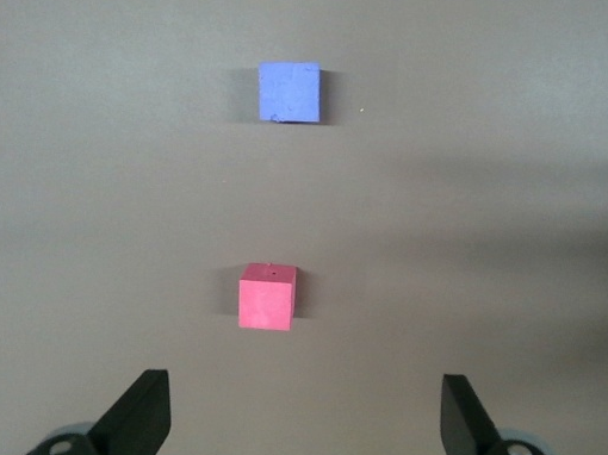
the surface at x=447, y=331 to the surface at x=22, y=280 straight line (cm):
55
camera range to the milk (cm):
not in view
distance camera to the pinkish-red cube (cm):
53
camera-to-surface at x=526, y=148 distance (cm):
53
